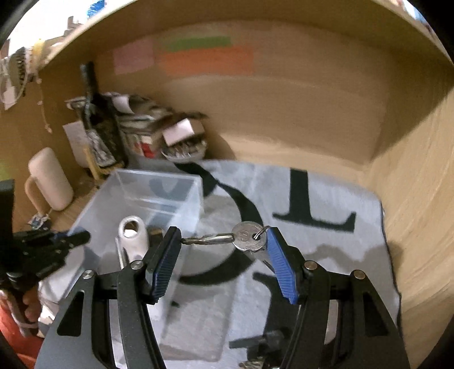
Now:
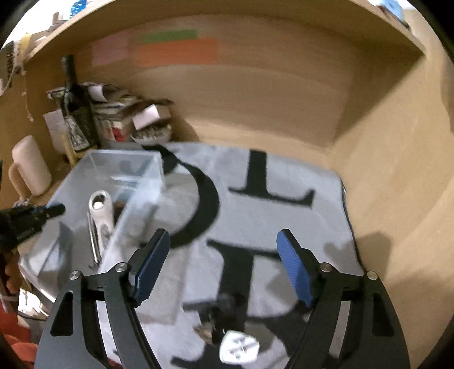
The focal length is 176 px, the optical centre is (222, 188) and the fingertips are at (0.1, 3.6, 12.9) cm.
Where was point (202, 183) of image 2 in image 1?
[244, 207]
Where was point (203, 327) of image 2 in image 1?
[250, 364]
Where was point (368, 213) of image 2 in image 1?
[408, 238]
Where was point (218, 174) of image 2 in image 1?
[260, 197]
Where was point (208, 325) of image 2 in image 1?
[255, 362]
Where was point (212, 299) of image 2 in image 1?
[259, 336]
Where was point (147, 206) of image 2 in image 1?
[185, 233]
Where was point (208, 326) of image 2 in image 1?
[256, 362]
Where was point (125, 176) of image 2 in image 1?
[158, 198]
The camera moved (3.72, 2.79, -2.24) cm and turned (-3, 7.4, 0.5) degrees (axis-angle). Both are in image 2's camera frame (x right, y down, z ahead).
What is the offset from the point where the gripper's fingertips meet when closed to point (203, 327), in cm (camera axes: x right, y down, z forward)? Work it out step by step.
In image 1: (250, 364)
Lens distortion: too large to triangulate
Depth ≈ 14.5 cm
Right of the camera ≈ -2.1 cm
Down from the camera ≈ 15.2 cm
From the fingertips = (right, down, depth) - fingertips = (-2.1, 15.2, 14.5) - (0.1, 3.6, 12.9) = (-2.2, 11.6, 1.6) cm
Between the fingers? no
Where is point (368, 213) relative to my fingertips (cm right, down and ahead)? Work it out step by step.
In image 1: (408, 238)
Lens distortion: too large to triangulate
Depth ≈ 21.9 cm
Right of the camera ≈ 24.9 cm
Down from the camera ≈ 4.2 cm
From the fingertips = (right, down, depth) - fingertips = (24.9, 4.2, 21.9) - (0.1, 3.6, 12.9) = (24.8, 0.6, 9.0) cm
Between the fingers? no
